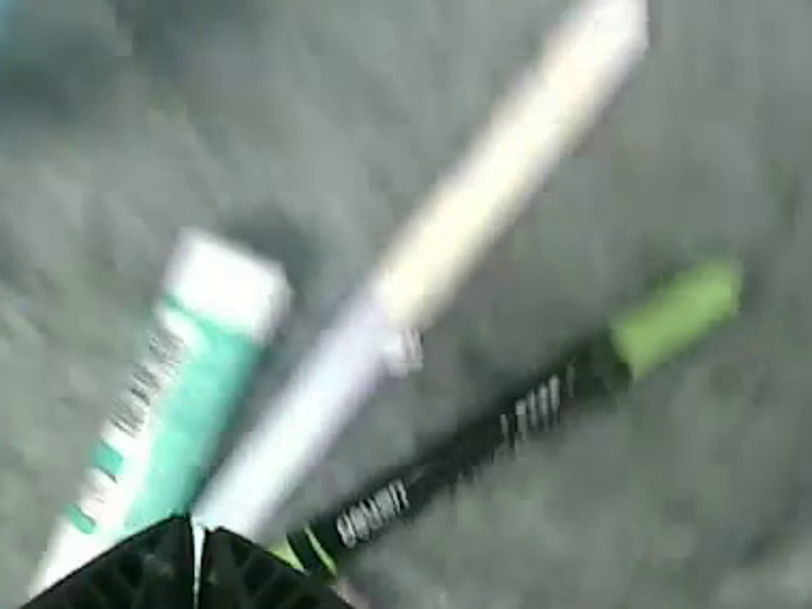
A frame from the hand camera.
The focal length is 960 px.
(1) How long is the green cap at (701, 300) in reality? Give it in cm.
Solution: 2.9 centimeters
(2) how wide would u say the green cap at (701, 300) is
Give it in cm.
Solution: 1.2 centimeters
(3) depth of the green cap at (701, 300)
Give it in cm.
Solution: 18.8 centimeters
